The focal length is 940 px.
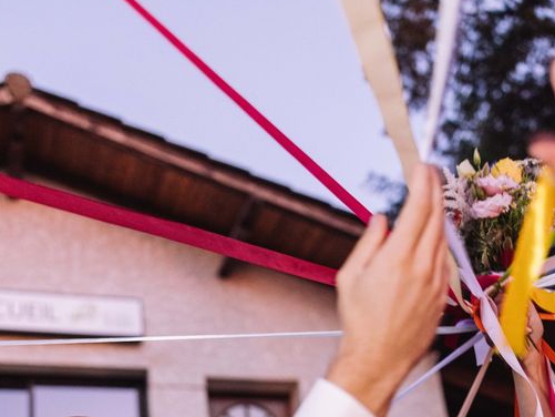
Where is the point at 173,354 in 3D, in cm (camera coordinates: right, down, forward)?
(-85, 119, 762)

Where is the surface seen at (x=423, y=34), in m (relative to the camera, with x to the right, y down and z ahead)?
(1.60, -1.89, 10.31)

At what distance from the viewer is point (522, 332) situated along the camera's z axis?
1.62 m

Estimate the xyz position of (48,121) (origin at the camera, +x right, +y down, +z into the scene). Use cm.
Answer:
(-197, -75, 806)

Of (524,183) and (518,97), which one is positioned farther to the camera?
(518,97)

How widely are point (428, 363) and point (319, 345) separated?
3.88ft

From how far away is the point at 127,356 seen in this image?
7479 millimetres

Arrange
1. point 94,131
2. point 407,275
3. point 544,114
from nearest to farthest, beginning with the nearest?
point 407,275 → point 94,131 → point 544,114

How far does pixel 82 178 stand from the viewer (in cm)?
857

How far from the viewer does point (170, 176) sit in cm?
821

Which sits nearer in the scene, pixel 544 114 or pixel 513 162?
pixel 513 162

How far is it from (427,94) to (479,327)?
8355mm

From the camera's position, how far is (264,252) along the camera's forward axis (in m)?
2.12

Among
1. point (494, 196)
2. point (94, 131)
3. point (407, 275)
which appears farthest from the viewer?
point (94, 131)

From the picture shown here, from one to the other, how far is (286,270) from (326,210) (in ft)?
20.0

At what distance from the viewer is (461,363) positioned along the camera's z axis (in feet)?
29.6

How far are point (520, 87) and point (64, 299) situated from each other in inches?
219

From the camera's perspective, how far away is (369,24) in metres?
1.22

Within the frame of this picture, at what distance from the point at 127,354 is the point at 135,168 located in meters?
1.71

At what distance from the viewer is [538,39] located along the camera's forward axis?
1008 cm

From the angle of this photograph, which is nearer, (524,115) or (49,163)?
(49,163)

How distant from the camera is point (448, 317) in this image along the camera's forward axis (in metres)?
3.32

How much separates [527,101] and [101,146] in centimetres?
482
